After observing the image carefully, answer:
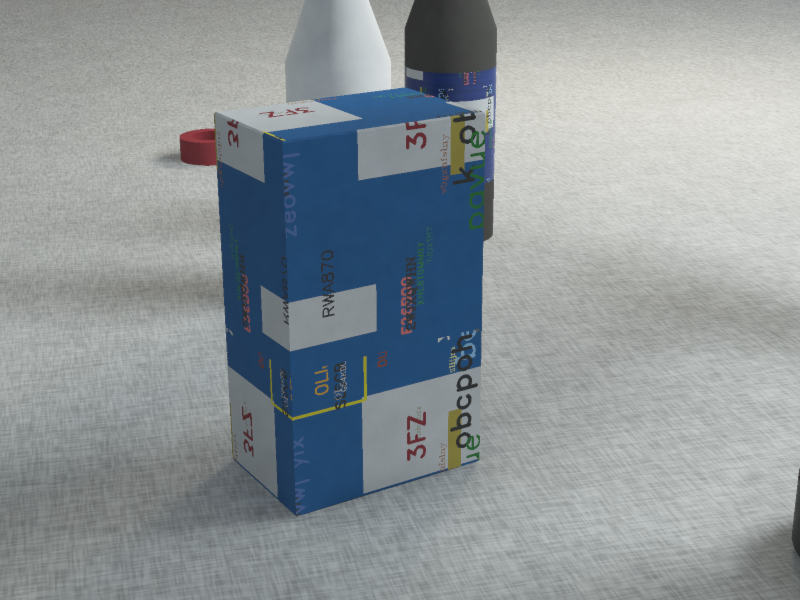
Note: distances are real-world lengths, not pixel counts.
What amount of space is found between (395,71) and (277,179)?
979 mm

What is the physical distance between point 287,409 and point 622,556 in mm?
144

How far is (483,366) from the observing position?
690 millimetres

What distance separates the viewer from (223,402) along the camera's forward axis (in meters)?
0.65

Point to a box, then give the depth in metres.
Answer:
(352, 290), 0.525 metres

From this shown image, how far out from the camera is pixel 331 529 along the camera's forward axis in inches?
21.07

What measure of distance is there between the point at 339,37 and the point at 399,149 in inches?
8.84

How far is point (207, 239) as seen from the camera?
2.934 ft

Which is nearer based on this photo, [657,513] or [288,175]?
[288,175]

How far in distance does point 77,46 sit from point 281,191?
1202mm

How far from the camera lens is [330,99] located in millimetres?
558

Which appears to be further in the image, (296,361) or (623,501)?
(623,501)

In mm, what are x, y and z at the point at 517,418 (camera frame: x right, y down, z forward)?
(56, 56, 631)

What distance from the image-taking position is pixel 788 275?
2.691 feet

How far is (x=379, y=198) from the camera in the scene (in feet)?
1.70

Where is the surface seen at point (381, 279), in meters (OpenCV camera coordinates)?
(-0.007, -0.008, 0.531)

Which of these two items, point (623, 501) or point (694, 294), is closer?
point (623, 501)

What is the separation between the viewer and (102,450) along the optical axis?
1.975ft
